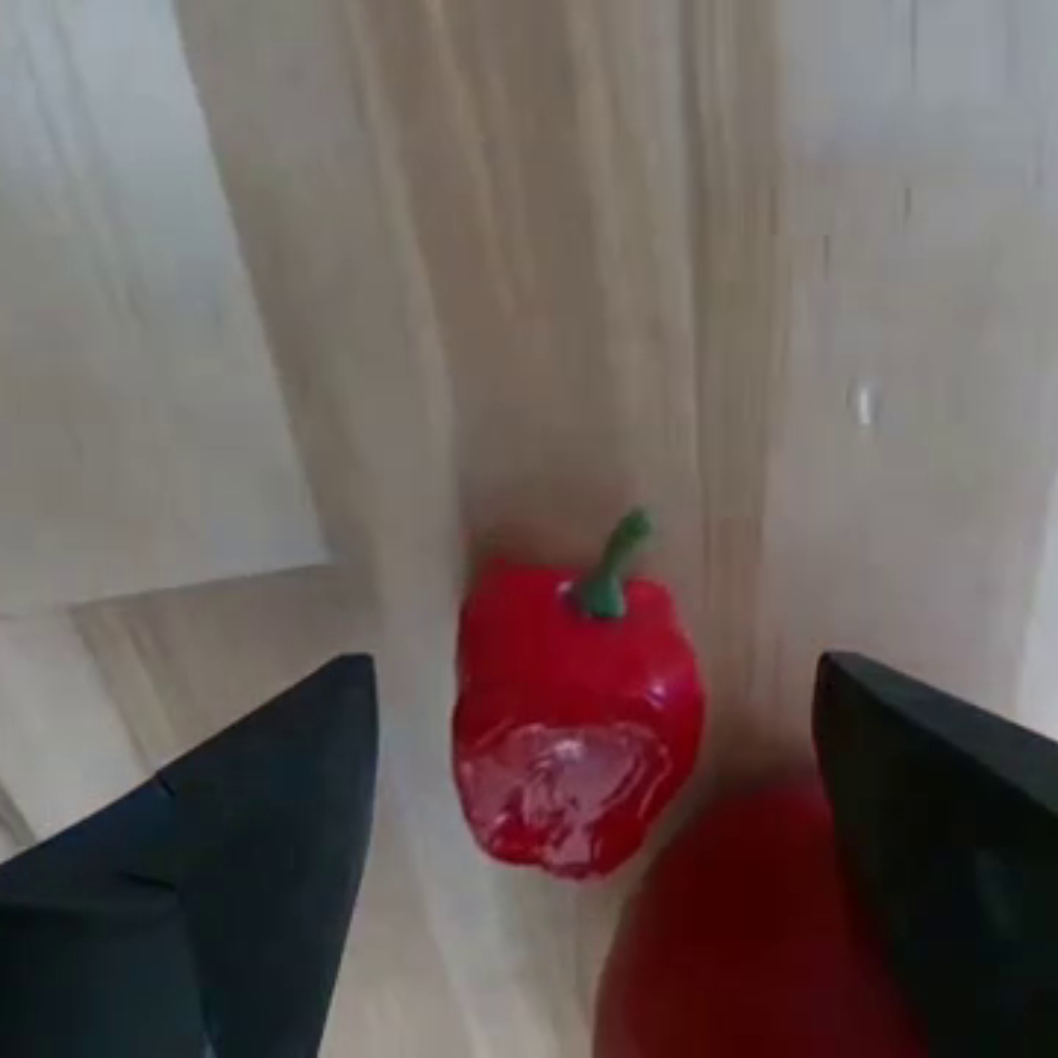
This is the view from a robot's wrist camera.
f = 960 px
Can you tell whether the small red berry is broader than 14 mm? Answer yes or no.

yes

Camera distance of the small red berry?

102 mm

